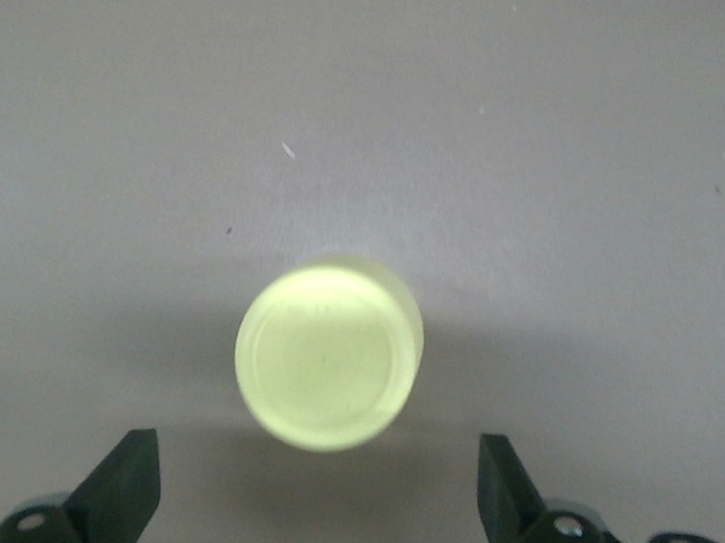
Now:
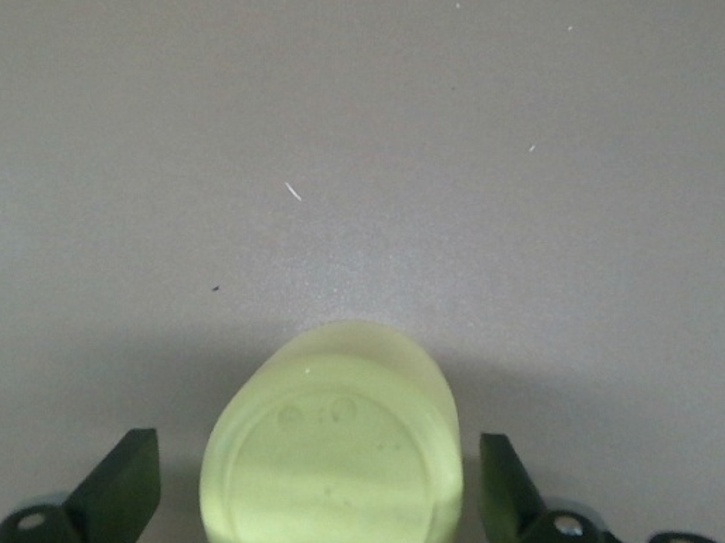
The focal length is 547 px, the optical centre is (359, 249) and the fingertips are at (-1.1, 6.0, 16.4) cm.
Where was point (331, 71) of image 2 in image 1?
[316, 47]
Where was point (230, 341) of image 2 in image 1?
[242, 272]
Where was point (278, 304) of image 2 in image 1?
[279, 241]
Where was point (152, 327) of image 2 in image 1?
[179, 262]
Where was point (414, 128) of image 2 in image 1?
[386, 95]
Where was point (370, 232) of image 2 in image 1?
[352, 182]
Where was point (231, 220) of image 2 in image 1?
[238, 174]
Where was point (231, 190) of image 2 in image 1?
[237, 150]
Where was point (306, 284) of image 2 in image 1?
[301, 225]
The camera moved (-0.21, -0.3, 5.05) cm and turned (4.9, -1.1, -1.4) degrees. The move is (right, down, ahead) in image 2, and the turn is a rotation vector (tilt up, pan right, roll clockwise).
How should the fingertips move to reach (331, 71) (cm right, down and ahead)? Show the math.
Same point in image 1: (316, 47)
Lens distortion: small
Without the rotation = (316, 47) rotated by (-4.9, 1.1, 1.4) degrees = (332, 98)
Disparity in y = 98 - 71 = 27 px
Pixels from centre = 98 - 249 = -151 px
Depth = (focal length * move down - pixels from centre * move ahead) / disparity = (547 * (-0.3) - (-151) * 5.05) / 27 = (-164.1 - (-762.55)) / 27 = 598.45 / 27 = 22.2 cm
Right of the camera = (x - centre x) * depth / focal length = (331 - 359) * 22.2 / 547 = -1.1 cm
Down from the camera = (y - centre y) * depth / focal length = (71 - 249) * 22.2 / 547 = -7.2 cm
Offset = (right, down, depth) - fingertips = (-1.1, -7.2, 22.2) - (-1.1, 6.0, 16.4) = (0.0, -13.2, 5.8) cm
If I closed now, would that point be between the fingertips? no
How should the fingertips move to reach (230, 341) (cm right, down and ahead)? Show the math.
Same point in image 1: (242, 272)
Lens distortion: small
Without the rotation = (242, 272) rotated by (-4.9, 1.1, 1.4) degrees = (251, 316)
Disparity in y = 316 - 341 = -25 px
Pixels from centre = 316 - 249 = 67 px
Depth = (focal length * move down - pixels from centre * move ahead) / disparity = (547 * (-0.3) - 67 * 5.05) / (-25) = (-164.1 - 338.35) / (-25) = -502.45 / (-25) = 20.1 cm
Right of the camera = (x - centre x) * depth / focal length = (230 - 359) * 20.1 / 547 = -4.7 cm
Down from the camera = (y - centre y) * depth / focal length = (341 - 249) * 20.1 / 547 = 3.4 cm
Offset = (right, down, depth) - fingertips = (-4.7, 3.4, 20.1) - (-1.1, 6.0, 16.4) = (-3.6, -2.6, 3.7) cm
If I closed now, would that point be between the fingertips? no
